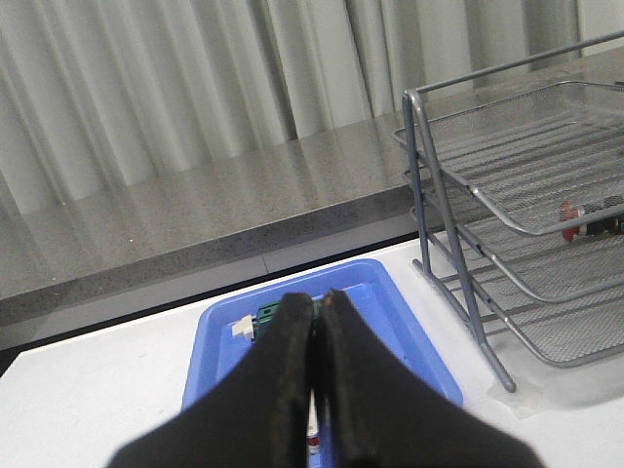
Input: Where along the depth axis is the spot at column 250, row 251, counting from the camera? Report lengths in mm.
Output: 747 millimeters.
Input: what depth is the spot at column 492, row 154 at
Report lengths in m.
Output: 0.564 meters.
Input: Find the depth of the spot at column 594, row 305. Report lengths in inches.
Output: 19.2 inches.
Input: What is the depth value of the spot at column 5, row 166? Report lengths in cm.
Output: 122.1 centimeters.
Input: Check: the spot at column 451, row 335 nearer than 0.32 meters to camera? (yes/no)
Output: No.
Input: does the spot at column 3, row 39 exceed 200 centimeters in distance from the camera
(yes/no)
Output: No.
